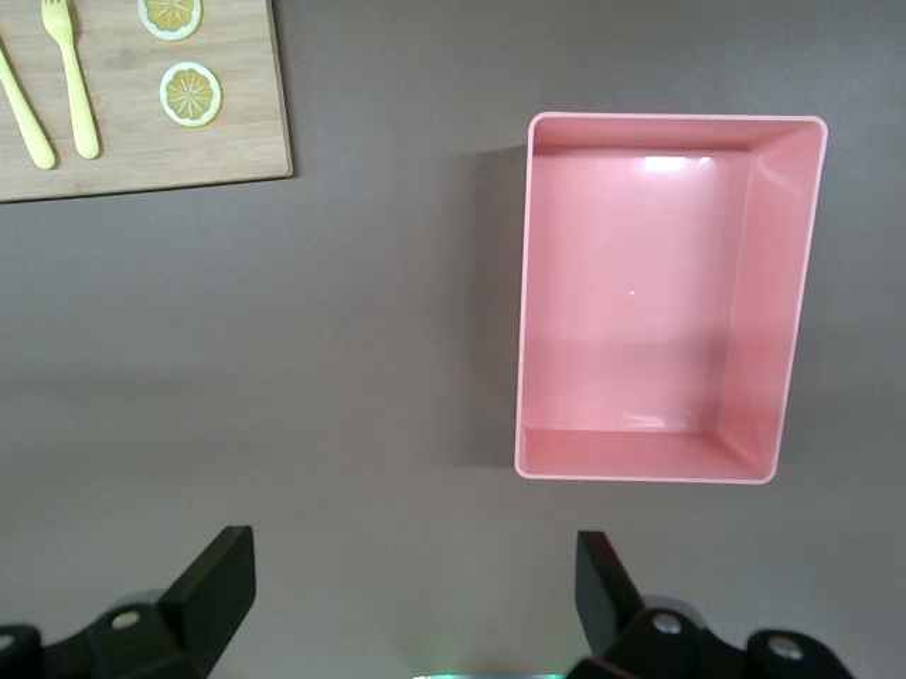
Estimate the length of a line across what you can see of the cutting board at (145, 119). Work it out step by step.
Real size ≈ 15.0 cm
Endpoints: (145, 28), (145, 190)
Size in pixels = 190 - 28 = 162 px
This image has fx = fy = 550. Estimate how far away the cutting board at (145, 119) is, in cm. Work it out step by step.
Distance = focal length · real size / size in pixels = 550 · 15.0 / 162 = 50.9 cm
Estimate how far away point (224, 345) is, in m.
0.59
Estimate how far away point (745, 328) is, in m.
0.54
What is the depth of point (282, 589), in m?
0.65
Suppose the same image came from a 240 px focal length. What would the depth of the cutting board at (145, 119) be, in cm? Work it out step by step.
Distance = focal length · real size / size in pixels = 240 · 15.0 / 162 = 22.2 cm
